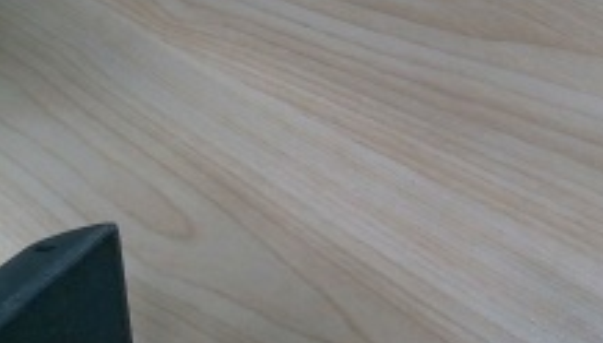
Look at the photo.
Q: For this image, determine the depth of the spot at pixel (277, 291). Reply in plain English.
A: Somewhere near 7.3 inches.
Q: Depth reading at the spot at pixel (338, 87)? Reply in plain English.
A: Roughly 9.8 inches.
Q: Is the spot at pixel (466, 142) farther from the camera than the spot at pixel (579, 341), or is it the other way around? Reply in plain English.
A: The spot at pixel (466, 142) lies farther out.
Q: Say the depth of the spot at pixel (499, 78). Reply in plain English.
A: Roughly 9.8 inches from the viewpoint.
